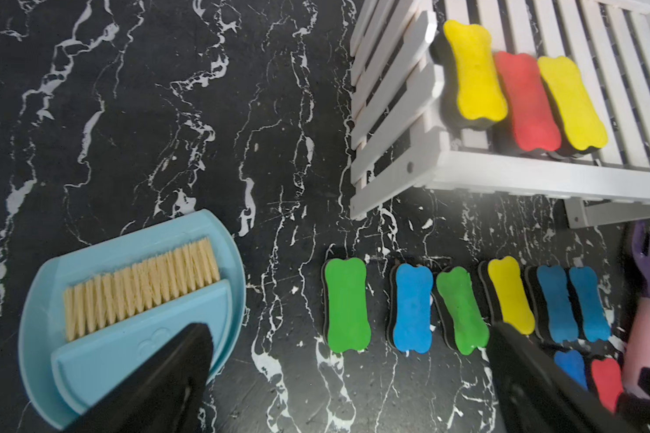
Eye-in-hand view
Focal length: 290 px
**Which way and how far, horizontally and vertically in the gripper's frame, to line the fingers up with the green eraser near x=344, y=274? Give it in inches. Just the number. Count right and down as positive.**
-0.3, 4.2

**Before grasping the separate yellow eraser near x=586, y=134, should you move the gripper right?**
yes

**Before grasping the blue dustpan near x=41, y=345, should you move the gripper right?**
no

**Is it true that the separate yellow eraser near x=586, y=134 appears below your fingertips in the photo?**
no

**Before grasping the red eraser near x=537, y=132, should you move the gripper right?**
yes

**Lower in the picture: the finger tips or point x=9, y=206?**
the finger tips

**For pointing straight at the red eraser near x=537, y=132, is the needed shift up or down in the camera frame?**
up

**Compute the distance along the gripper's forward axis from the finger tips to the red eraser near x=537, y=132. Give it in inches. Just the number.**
4.6

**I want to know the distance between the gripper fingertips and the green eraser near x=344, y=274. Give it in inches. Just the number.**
6.8

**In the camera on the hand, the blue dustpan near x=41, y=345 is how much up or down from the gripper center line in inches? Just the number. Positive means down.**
4.2

